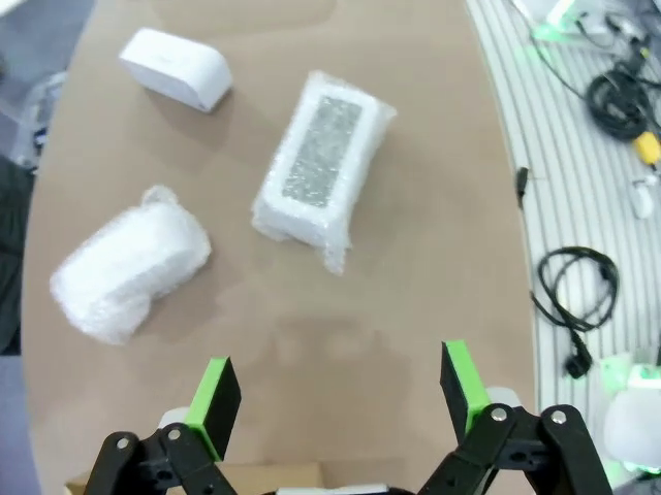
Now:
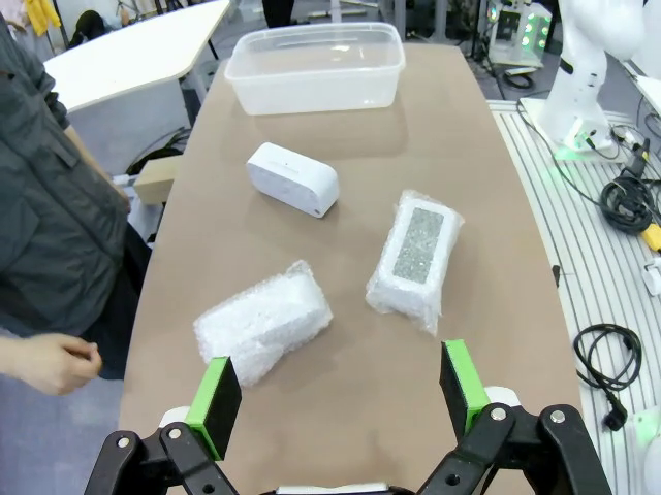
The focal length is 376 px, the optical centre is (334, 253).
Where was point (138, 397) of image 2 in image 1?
[34, 352]
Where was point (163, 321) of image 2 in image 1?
[46, 262]
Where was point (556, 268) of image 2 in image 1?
[523, 172]
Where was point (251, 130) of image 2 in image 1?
[143, 11]
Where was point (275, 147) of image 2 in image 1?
[153, 34]
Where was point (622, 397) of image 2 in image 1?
[589, 339]
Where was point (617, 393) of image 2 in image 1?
[584, 334]
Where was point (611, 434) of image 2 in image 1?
[572, 381]
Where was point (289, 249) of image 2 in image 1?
[170, 157]
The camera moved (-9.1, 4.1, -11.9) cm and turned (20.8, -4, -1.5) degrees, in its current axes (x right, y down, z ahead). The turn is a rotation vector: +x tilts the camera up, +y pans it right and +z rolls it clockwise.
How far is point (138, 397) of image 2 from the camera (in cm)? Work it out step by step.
Match in image 1: (34, 352)
Lens distortion: too large to triangulate
Estimated depth ≈ 42.2 cm
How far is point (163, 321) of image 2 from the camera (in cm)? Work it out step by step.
Match in image 1: (46, 262)
Lens distortion: too large to triangulate
Estimated depth ≈ 47.9 cm
